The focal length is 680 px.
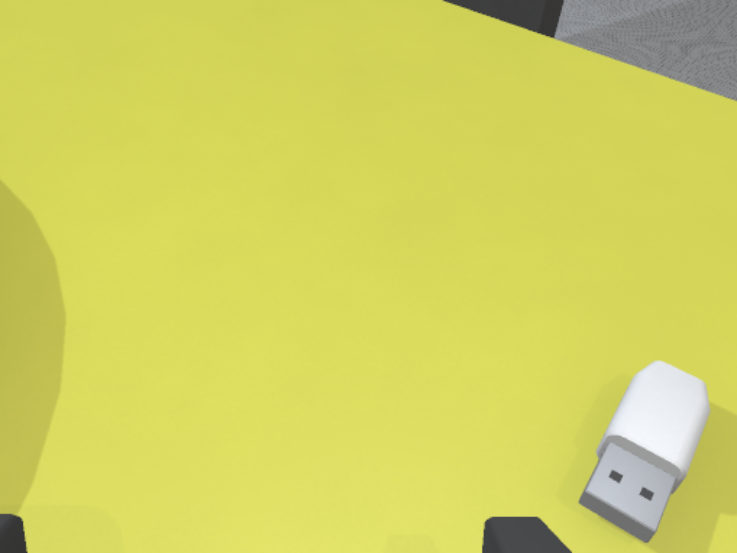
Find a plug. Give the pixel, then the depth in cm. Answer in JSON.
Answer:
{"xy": [647, 449], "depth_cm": 11.9}

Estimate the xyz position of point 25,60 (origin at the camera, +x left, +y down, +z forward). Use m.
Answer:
(0.114, -0.072, 0.222)

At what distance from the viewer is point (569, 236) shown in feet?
0.57

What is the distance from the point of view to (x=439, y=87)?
227mm

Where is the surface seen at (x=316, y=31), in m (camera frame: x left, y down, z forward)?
(0.019, -0.092, 0.252)

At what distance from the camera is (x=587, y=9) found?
254.4cm

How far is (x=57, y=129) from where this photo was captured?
194 mm

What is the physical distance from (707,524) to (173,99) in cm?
17.9

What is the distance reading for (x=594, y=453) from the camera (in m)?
0.13

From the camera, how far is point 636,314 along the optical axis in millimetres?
156

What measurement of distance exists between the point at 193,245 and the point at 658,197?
0.13 meters

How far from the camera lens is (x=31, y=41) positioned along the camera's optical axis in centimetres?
23.2

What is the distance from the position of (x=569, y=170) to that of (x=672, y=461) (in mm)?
101

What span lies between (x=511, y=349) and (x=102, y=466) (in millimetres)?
84

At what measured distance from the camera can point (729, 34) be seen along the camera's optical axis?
96.86 inches
